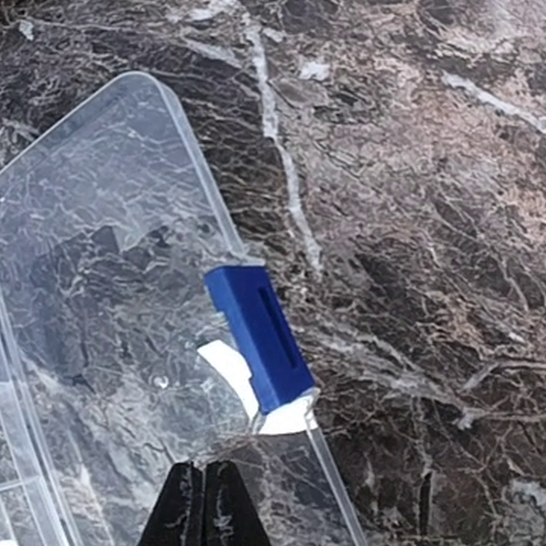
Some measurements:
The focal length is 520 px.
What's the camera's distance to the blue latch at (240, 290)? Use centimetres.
Around 9.6 centimetres.
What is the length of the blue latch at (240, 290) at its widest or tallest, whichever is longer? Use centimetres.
It comes to about 2.8 centimetres.
